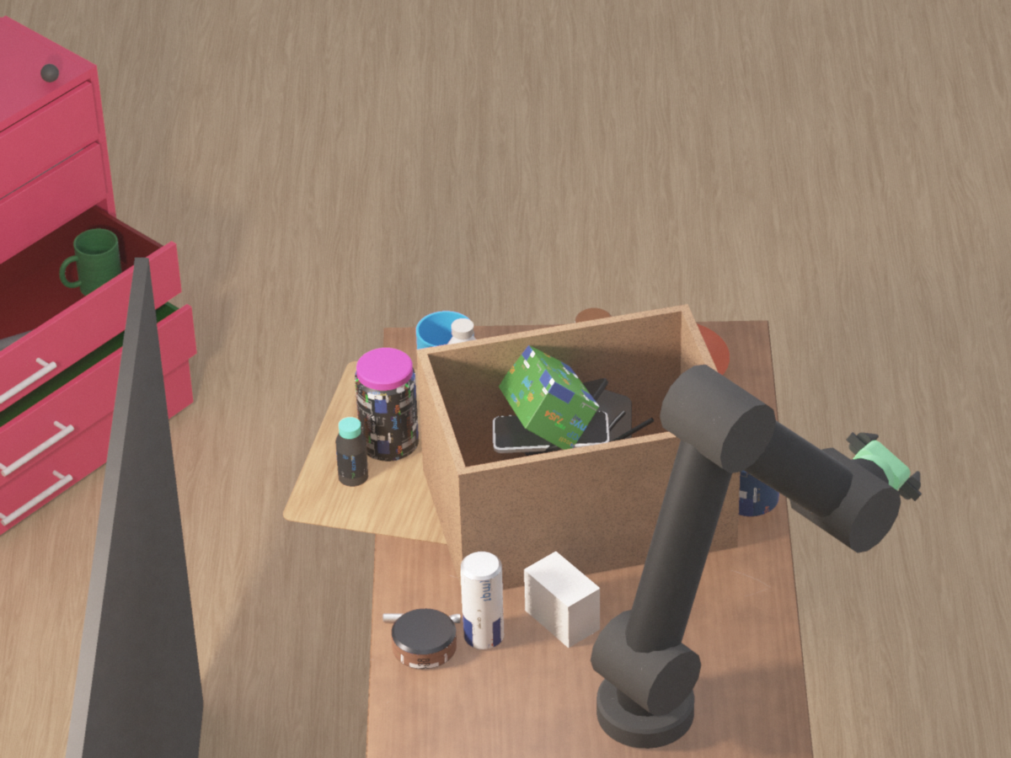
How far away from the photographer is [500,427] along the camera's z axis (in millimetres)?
4264

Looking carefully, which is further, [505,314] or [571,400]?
[505,314]

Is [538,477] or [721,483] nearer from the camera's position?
[721,483]

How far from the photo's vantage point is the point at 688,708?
4019 mm

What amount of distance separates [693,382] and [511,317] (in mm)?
2133

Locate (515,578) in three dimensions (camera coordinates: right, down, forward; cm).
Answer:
(1.3, 26.6, 423.0)

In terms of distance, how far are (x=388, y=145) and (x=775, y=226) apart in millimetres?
811

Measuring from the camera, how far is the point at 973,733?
16.756 ft

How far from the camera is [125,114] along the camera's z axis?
21.216ft

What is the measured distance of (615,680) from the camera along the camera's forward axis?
3.98 metres

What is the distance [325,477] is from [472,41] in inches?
93.69

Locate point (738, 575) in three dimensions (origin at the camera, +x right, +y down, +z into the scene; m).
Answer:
(0.313, 0.264, 4.250)

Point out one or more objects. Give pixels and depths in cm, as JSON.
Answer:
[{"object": "jar", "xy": [387, 403], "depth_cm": 436.2}, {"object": "bottle", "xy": [351, 453], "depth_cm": 436.1}]

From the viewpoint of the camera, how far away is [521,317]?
593.8 centimetres

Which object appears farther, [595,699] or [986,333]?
[986,333]

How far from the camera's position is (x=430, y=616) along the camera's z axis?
4156 millimetres

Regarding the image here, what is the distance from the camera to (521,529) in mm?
4175

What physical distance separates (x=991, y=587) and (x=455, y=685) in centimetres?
153.7
